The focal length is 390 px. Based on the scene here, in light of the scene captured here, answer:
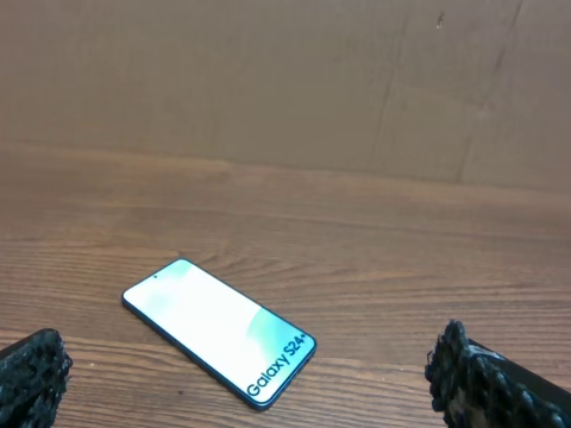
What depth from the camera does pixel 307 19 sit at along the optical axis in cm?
53.0

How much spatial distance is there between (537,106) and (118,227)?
0.611 m

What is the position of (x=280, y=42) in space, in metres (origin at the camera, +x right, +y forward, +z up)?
(-0.009, 0.543, 0.241)

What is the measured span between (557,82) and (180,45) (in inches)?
21.37

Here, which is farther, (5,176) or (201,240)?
(5,176)

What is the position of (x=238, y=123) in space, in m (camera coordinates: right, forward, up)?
(-0.074, 0.595, 0.141)

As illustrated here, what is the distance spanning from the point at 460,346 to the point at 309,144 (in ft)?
1.784

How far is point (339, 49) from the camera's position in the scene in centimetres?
55.0

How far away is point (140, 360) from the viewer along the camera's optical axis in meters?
0.277

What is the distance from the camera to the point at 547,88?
22.98 inches

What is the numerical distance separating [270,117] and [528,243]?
1.264ft

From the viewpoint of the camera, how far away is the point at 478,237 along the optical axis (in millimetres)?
497

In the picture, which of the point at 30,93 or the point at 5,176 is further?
the point at 30,93

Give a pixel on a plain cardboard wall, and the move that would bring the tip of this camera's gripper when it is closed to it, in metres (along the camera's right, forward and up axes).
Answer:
(231, 71), offset (-0.072, 0.465, 0.241)

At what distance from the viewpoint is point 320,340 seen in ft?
1.040

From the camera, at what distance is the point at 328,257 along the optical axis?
0.421 m

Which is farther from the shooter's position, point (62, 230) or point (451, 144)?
point (451, 144)

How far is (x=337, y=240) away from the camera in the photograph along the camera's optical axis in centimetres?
45.2
